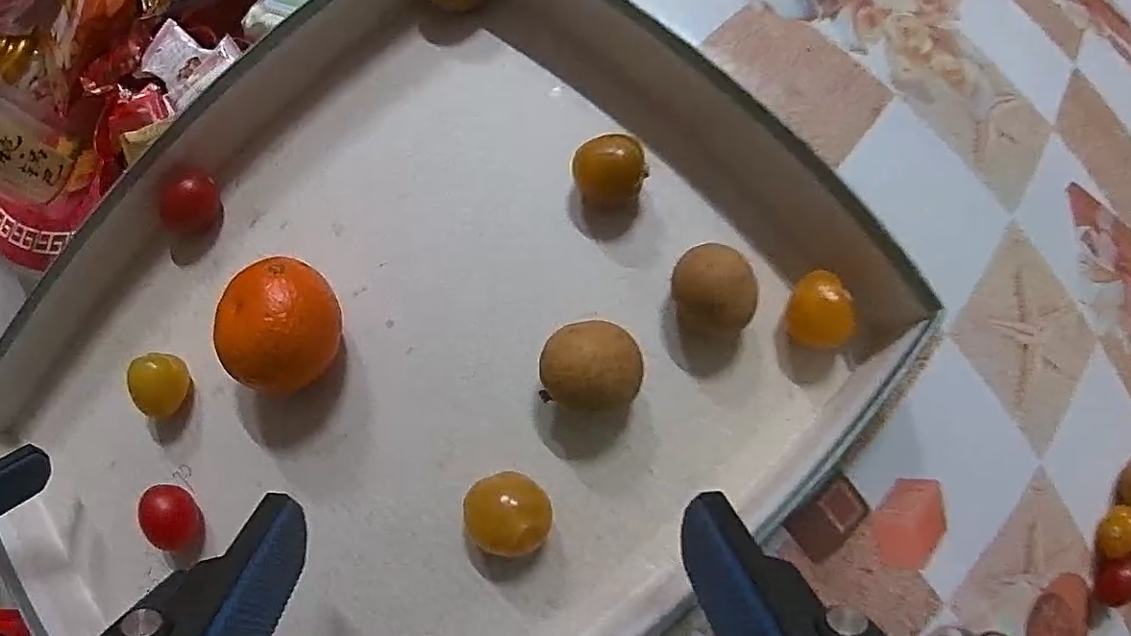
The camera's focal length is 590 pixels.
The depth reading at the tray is 7.4 inches.
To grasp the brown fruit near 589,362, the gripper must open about 1.0 inches.
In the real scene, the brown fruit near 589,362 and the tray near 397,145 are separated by 4.0 inches, point to point.
